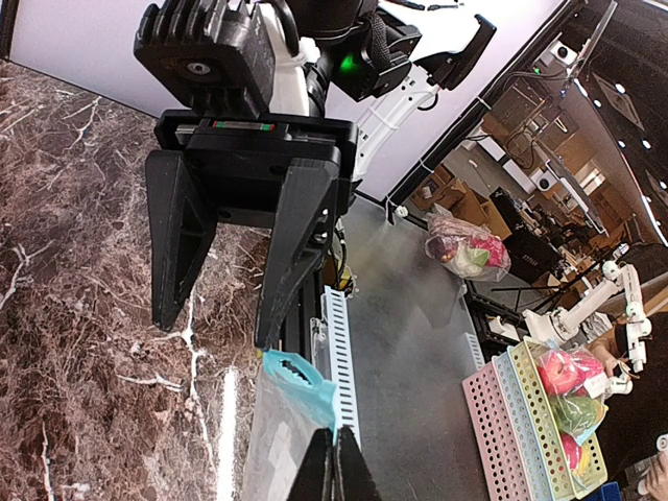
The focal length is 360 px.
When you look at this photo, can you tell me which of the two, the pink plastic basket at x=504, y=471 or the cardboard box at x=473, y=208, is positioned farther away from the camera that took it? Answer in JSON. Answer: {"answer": "cardboard box"}
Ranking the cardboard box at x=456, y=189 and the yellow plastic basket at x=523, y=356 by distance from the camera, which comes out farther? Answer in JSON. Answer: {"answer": "cardboard box"}
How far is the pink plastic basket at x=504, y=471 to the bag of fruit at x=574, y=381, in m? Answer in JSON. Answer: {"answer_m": 0.19}
